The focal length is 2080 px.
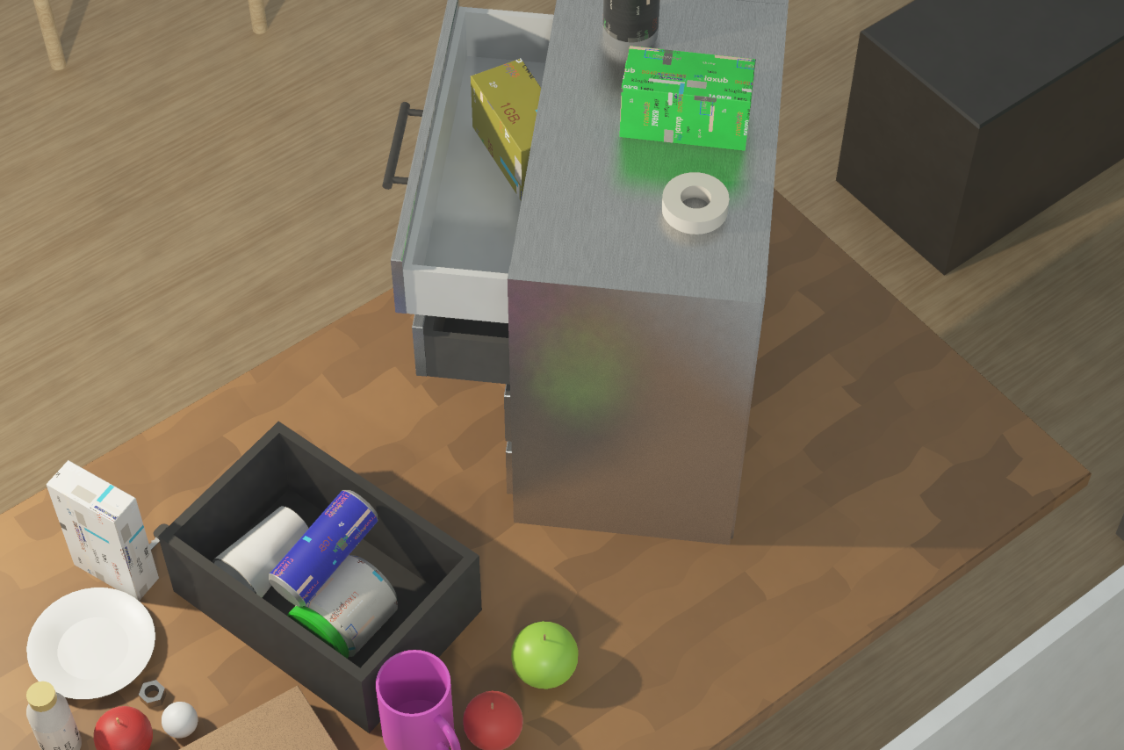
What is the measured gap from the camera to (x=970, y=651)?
3149 mm

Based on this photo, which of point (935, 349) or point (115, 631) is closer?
point (115, 631)

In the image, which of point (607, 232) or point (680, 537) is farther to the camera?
point (680, 537)

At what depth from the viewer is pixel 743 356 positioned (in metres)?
2.17

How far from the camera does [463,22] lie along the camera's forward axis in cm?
239.1

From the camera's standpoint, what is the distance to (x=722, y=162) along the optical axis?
2.21 meters

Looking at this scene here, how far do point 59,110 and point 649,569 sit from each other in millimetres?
1851

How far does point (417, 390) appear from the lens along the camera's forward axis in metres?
2.60

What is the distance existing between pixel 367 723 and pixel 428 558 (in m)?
0.20

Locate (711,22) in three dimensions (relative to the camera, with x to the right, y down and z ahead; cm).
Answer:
(16.8, -39.6, 234.0)

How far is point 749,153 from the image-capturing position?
2.22 metres

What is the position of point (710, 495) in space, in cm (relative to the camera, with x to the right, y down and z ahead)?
(17.1, 13.8, 238.7)

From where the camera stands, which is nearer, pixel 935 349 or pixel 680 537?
pixel 680 537

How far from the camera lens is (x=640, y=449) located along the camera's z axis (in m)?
2.33

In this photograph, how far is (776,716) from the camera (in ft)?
10.11

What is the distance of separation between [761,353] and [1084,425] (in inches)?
38.52

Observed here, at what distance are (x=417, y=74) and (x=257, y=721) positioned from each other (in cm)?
185.0
